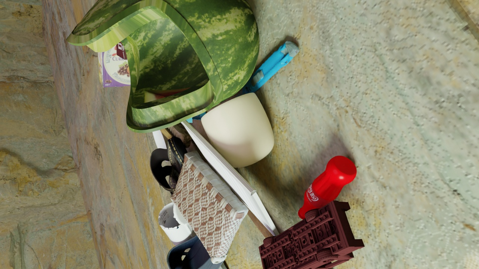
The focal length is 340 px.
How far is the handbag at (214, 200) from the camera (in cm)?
63.9
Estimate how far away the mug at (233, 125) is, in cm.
55.2
